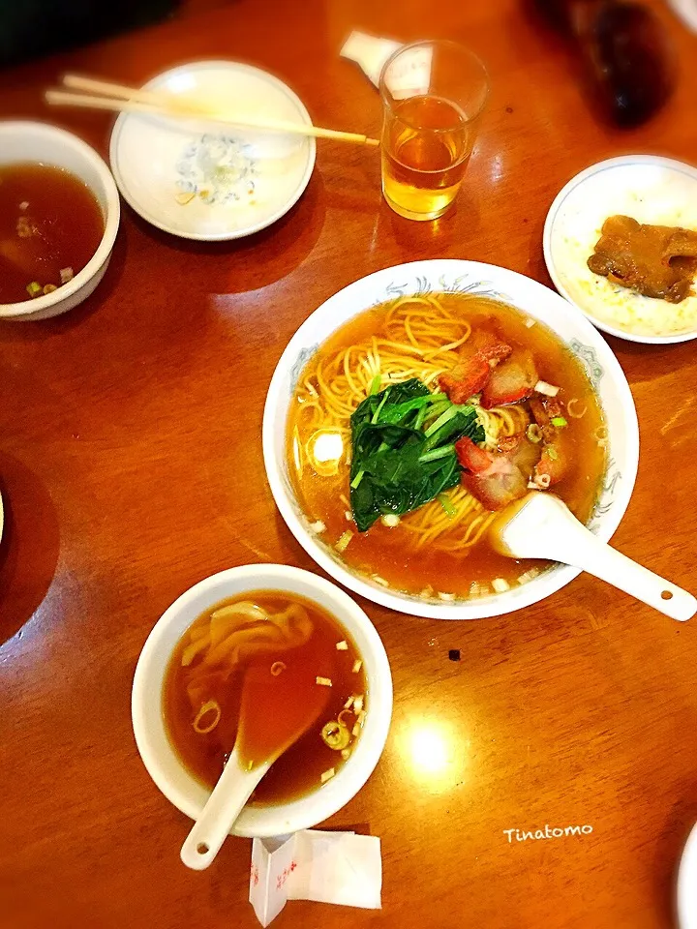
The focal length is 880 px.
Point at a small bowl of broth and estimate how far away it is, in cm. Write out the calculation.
Pixel: (275, 649)
Edge pixels: (147, 642), (383, 746)
Size in pixels = √((383 − 147)² + (746 − 642)²) = 258 px
Physical size ≈ 13.4 cm
Depth = focal length × physical size / size in pixels = 880 × 13.4 / 258 = 45.7 cm
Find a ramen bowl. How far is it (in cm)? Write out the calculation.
Pixel: (475, 285)
Edge pixels: (263, 425), (635, 413)
Size in pixels = √((635 − 263)² + (425 − 413)²) = 372 px
Physical size ≈ 21.3 cm
Depth = focal length × physical size / size in pixels = 880 × 21.3 / 372 = 50.4 cm
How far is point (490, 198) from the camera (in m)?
0.586
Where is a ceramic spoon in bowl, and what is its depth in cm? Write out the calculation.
Pixel: (255, 749)
Edge pixels: (189, 867), (303, 666)
Size in pixels = √((303 − 189)² + (867 − 666)²) = 231 px
Physical size ≈ 12.1 cm
Depth = focal length × physical size / size in pixels = 880 × 12.1 / 231 = 46.1 cm
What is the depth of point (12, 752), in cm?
47.6
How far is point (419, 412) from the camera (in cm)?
52.1
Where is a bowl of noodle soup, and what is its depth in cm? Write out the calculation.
Pixel: (414, 375)
Edge pixels: (275, 497), (618, 367)
Size in pixels = √((618 − 275)² + (497 − 367)²) = 367 px
Physical size ≈ 21.7 cm
Depth = focal length × physical size / size in pixels = 880 × 21.7 / 367 = 52.0 cm
